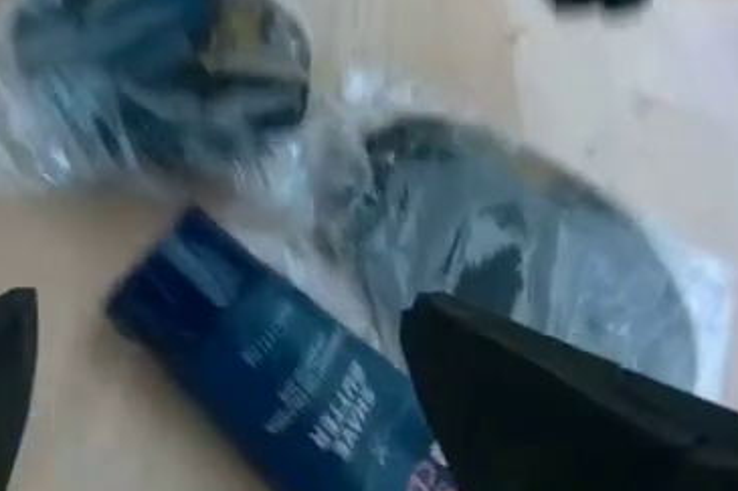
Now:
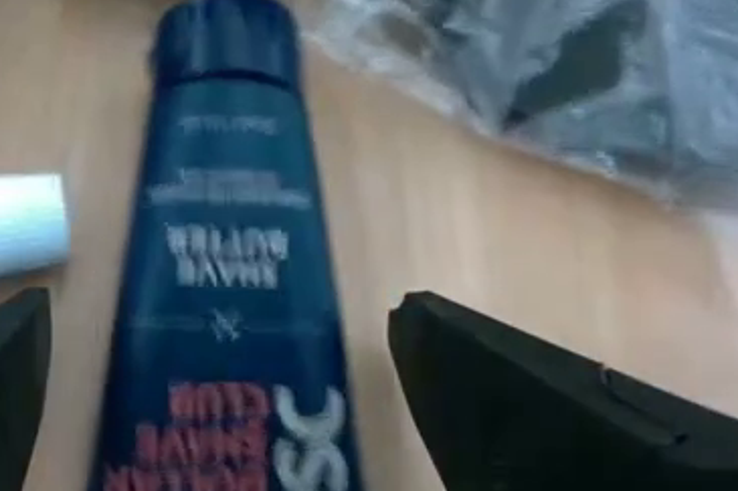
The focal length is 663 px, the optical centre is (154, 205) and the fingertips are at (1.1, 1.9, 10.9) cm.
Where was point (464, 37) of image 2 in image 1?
[378, 256]
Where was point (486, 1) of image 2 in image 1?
[403, 227]
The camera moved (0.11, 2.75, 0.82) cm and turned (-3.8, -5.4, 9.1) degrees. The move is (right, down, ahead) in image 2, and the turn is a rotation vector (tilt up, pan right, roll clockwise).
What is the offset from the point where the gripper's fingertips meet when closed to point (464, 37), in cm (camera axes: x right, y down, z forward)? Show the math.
Same point in image 1: (378, 256)
Lens distortion: small
Corrected for the turn = (378, 256) rotated by (3.8, 5.4, -9.1) degrees = (452, 171)
Shift in y = 171 - 37 = 134 px
Pixels from centre = 171 - 205 = -34 px
Depth = (focal length · move down - pixels from centre · move ahead) / shift = (663 · 2.75 - (-34) · 0.82) / 134 = (1823.25 - (-27.88)) / 134 = 1851.13 / 134 = 13.8 cm
Right of the camera = (x - centre x) · depth / focal length = (464 - 154) · 13.8 / 663 = 6.5 cm
Down from the camera = (y - centre y) · depth / focal length = (37 - 205) · 13.8 / 663 = -3.5 cm
Offset = (right, down, depth) - fingertips = (6.5, -3.5, 13.8) - (1.1, 1.9, 10.9) = (5.4, -5.4, 2.9) cm
Would the fingertips close on that exact spot? no
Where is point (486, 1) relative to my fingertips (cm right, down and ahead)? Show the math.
Same point in image 1: (403, 227)
Lens distortion: small
Corrected for the turn = (403, 227) rotated by (3.8, 5.4, -9.1) degrees = (474, 137)
Shift in y = 137 - 1 = 136 px
Pixels from centre = 137 - 205 = -68 px
Depth = (focal length · move down - pixels from centre · move ahead) / shift = (663 · 2.75 - (-68) · 0.82) / 136 = (1823.25 - (-55.76)) / 136 = 1879.01 / 136 = 13.8 cm
Right of the camera = (x - centre x) · depth / focal length = (486 - 154) · 13.8 / 663 = 6.9 cm
Down from the camera = (y - centre y) · depth / focal length = (1 - 205) · 13.8 / 663 = -4.2 cm
Offset = (right, down, depth) - fingertips = (6.9, -4.2, 13.8) - (1.1, 1.9, 10.9) = (5.8, -6.1, 2.9) cm
Would the fingertips close on that exact spot? no
